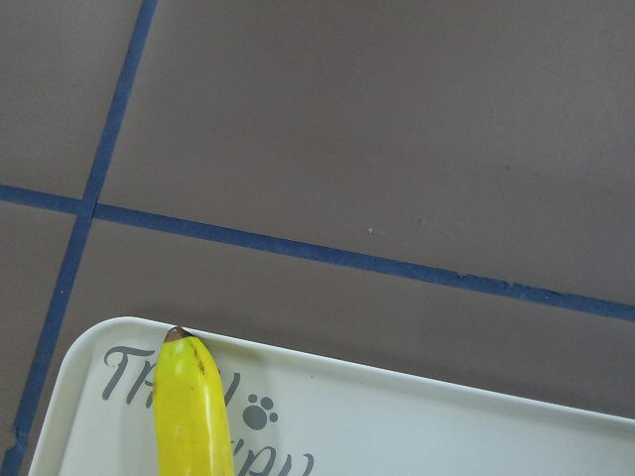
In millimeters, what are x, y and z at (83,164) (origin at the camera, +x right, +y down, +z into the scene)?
(-148, -48, 291)

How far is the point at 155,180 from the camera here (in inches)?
11.46

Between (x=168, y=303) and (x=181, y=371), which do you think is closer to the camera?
(x=181, y=371)

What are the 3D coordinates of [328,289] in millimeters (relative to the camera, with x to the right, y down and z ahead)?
(7, 30, 285)

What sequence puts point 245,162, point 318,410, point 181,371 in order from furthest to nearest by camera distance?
1. point 245,162
2. point 318,410
3. point 181,371

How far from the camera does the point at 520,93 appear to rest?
0.320 meters

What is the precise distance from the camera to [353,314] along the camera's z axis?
282 mm

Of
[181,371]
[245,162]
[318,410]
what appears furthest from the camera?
[245,162]

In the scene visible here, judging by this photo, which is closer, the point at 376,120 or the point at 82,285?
the point at 82,285

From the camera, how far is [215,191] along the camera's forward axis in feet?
0.959

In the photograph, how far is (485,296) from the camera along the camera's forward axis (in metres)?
0.290

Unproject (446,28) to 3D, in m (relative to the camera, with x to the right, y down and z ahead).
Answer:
(0.091, -0.151, 0.327)

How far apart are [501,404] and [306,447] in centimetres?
11.8

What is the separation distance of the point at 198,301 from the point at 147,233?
5.4cm

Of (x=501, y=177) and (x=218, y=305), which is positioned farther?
(x=501, y=177)

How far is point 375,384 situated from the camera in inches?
10.72

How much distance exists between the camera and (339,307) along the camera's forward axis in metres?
0.282

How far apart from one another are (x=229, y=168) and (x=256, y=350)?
0.380 feet

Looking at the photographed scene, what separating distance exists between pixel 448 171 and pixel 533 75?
0.318 ft

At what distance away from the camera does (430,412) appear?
27.2 cm

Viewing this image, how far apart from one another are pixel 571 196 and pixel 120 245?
0.292 metres

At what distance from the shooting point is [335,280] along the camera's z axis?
0.938 ft

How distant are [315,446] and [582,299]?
19.0 centimetres
